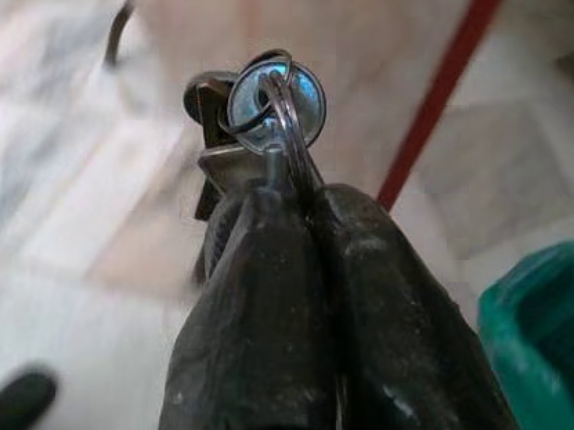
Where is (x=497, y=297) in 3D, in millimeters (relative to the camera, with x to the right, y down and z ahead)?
(205, 80, 544)

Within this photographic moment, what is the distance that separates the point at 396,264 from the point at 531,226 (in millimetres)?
866

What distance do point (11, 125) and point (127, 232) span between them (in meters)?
0.302

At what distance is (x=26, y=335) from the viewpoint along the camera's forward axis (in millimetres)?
781

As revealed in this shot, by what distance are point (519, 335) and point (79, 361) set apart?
22.08 inches

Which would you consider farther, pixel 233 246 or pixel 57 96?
pixel 57 96

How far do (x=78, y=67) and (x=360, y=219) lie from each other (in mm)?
1029

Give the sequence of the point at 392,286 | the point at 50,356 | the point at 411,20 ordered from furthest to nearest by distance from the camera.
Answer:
the point at 50,356 > the point at 411,20 > the point at 392,286

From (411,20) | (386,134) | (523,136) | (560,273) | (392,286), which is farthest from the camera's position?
(523,136)

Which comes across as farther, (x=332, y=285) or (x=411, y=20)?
(x=411, y=20)

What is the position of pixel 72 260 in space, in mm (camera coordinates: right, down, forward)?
(-321, 67, 833)

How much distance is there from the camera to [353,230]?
73 mm

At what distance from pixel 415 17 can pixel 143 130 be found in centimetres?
78.2

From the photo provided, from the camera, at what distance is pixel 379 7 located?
0.778 feet

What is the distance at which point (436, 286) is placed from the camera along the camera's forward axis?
68mm

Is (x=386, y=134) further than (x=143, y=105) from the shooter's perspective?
No

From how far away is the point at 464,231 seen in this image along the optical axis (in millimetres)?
845

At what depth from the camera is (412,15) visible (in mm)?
218

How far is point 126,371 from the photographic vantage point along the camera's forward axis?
76.2 centimetres

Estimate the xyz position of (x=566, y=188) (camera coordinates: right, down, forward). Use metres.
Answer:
(0.450, -0.043, 0.878)

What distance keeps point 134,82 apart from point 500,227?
26.37 inches

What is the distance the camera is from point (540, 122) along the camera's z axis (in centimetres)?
93.0

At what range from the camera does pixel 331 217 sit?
78 mm
